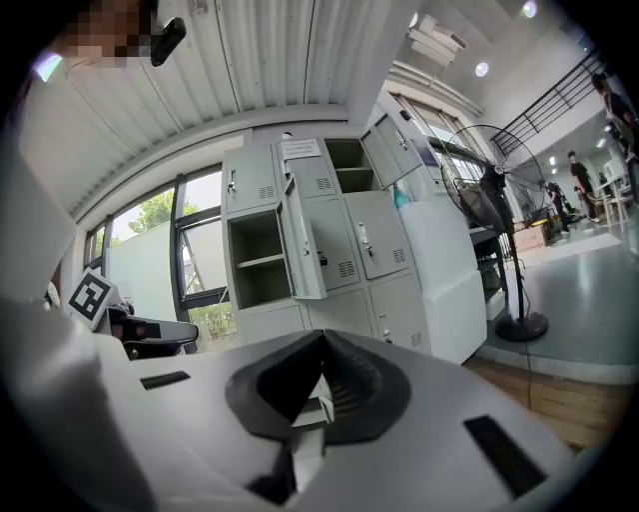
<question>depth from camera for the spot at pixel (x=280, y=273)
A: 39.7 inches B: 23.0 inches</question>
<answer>A</answer>
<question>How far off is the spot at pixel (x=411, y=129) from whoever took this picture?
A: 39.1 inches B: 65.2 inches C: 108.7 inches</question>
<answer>B</answer>
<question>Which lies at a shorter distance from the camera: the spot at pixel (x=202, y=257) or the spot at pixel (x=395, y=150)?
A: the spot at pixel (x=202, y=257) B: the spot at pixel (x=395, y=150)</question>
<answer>B</answer>
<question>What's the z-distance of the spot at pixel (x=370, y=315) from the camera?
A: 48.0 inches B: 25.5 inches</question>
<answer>B</answer>
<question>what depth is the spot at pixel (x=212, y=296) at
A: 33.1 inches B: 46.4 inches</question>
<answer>B</answer>
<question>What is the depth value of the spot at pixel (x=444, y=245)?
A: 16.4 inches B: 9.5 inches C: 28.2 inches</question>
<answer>C</answer>
